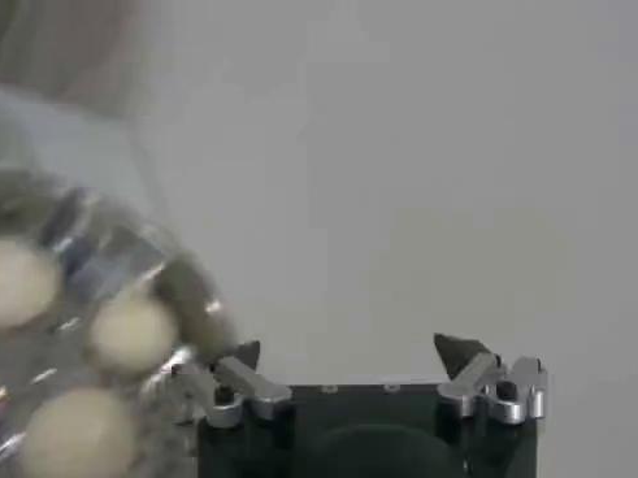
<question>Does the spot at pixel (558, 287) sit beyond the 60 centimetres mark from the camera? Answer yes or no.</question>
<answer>No</answer>
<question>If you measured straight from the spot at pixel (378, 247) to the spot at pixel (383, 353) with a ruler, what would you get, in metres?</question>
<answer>Around 0.126 metres.</answer>
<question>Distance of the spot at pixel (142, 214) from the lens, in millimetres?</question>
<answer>Approximately 759 millimetres.</answer>
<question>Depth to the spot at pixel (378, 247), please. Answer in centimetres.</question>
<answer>51.3 centimetres.</answer>
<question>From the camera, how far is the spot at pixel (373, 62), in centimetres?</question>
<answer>It's roughly 54.7 centimetres from the lens.</answer>
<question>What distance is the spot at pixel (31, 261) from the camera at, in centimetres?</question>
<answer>I'd say 35.2 centimetres.</answer>
